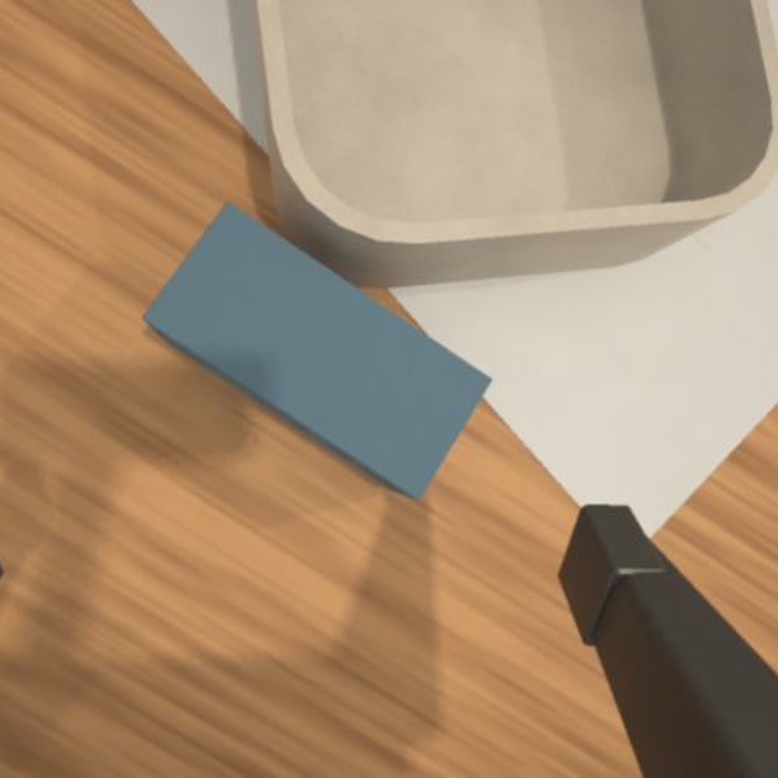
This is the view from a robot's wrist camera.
Operator: How far are you from the block located at 316,352? Measure from the fingertips.
Robot: 59 mm
Operator: Which way is the point at 446,38 from the fingertips, left or right, and how far?
Robot: 47 mm right
Operator: In which direction and by how much should the end effector translate sideways to align with the point at 222,465?
Robot: 26 mm left
Operator: Figure out whether the point at 597,203 lies left or right of the hand.
Robot: right
Operator: Robot, how far forward along the approach axis is the point at 446,38 from your fingertips?
Robot: 160 mm
Operator: How much reach is still needed along the approach axis to get level with the point at 597,203?
Robot: 128 mm
